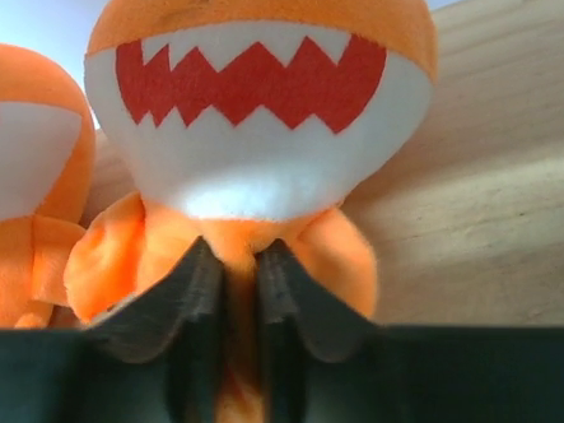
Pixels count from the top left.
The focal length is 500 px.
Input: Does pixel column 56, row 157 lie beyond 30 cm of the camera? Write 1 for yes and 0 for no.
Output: 0
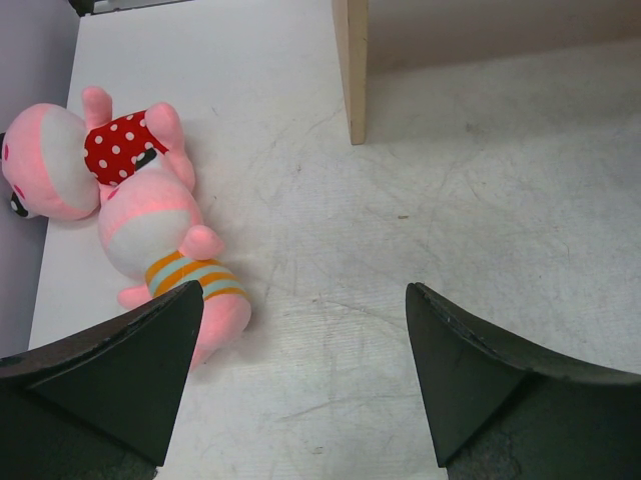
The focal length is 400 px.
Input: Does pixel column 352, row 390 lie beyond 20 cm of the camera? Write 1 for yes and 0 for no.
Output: 1
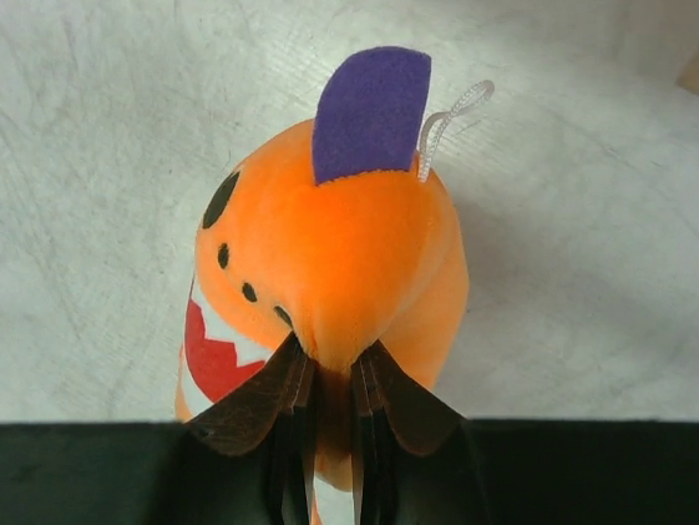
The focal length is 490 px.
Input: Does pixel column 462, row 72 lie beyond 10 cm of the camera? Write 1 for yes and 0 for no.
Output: 1
